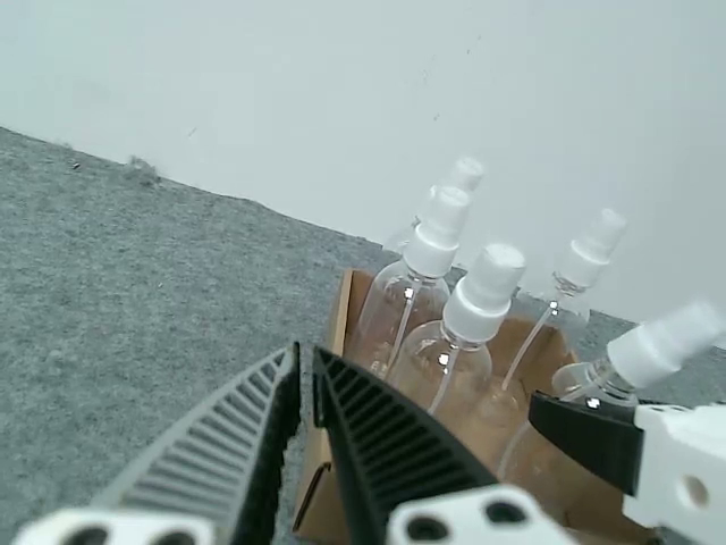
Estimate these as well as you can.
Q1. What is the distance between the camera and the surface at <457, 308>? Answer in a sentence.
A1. The camera's distance to the surface at <457, 308> comes out to 218mm.

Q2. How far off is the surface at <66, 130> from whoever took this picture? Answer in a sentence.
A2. Along the camera's viewing axis, the surface at <66, 130> is 482mm out.

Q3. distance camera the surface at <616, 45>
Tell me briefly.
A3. The surface at <616, 45> sits 380mm from the camera.

